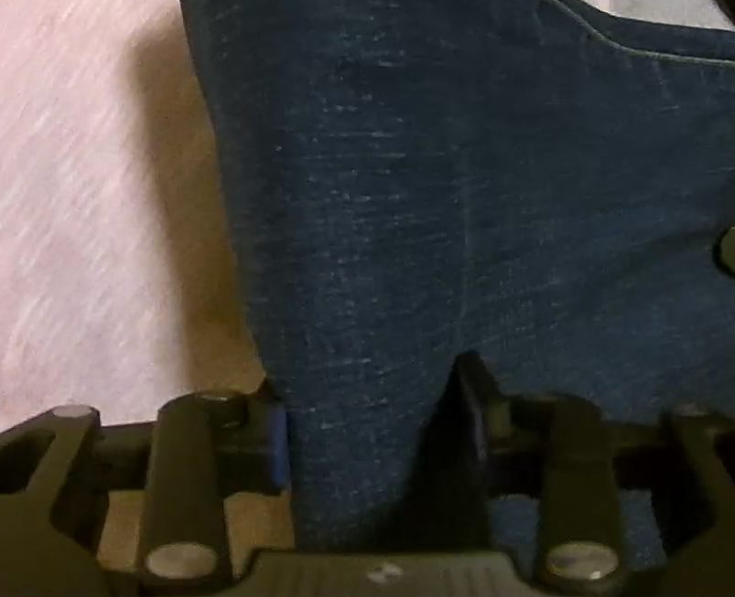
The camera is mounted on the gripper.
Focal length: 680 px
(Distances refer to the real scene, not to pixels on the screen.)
The vector from the spot at (x=164, y=261) to the spot at (x=111, y=401) has a length of 44 mm.
The straight-line distance between the spot at (x=102, y=147) and the spot at (x=229, y=259) is 50 mm.
The estimated depth of the spot at (x=167, y=6) from the camera is 211 mm.
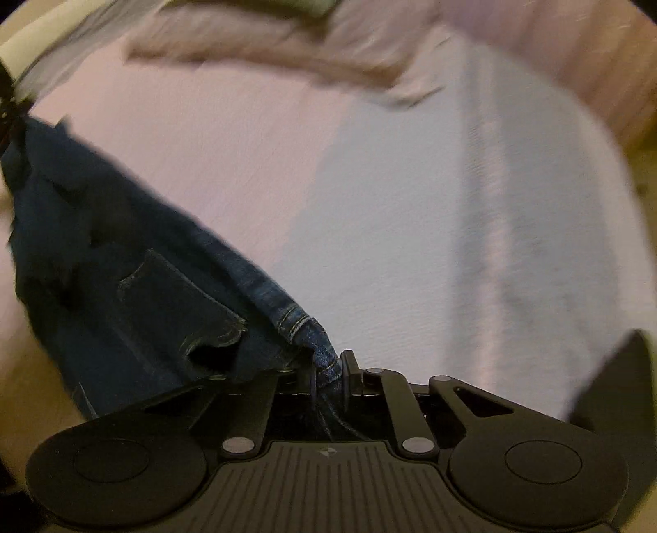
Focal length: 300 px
The vector from the spot at (x=423, y=359) to the spot at (x=255, y=205) has a length of 267 mm.
The straight-line distance between the spot at (x=190, y=191) and the spot at (x=312, y=104) is 256 mm.
The estimated depth of the spot at (x=507, y=334) from the camera is 339 mm.
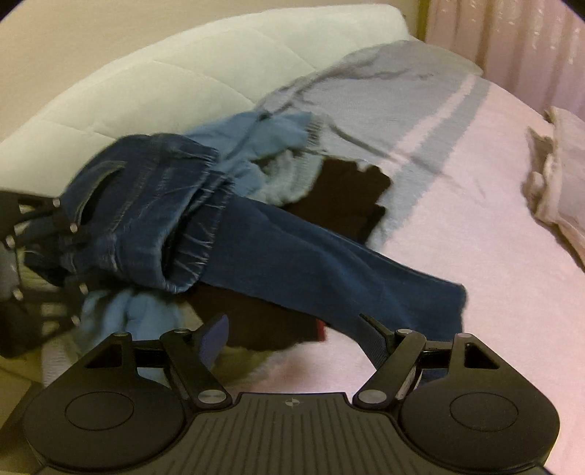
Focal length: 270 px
The vector from the spot at (x=397, y=150) to the spot at (x=378, y=35) has a length of 570 mm.
The straight-line distance between the spot at (x=324, y=81) and the spot at (x=461, y=212) is 457 mm.
The estimated depth of the spot at (x=370, y=196) from the camera is 394 mm.
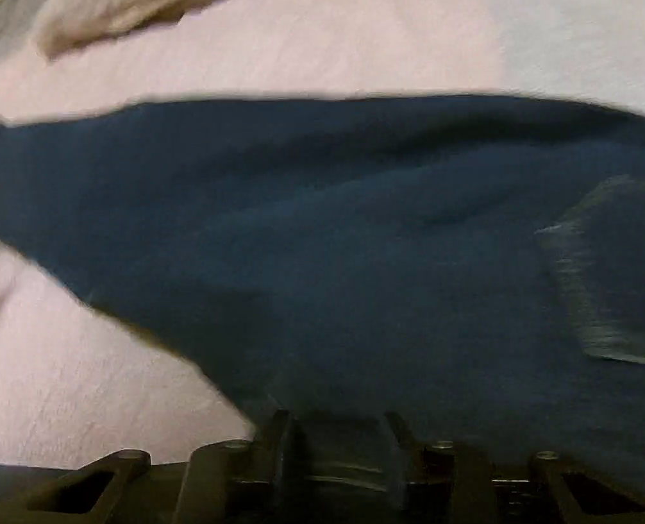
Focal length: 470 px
The vector from the spot at (x=50, y=458) to the spot at (x=460, y=323) has a length of 182 mm.
The straight-line distance between the spot at (x=548, y=295) and the spot at (x=54, y=462) is 215 mm.
The estimated depth of the spot at (x=548, y=295) from the camera is 162 mm.
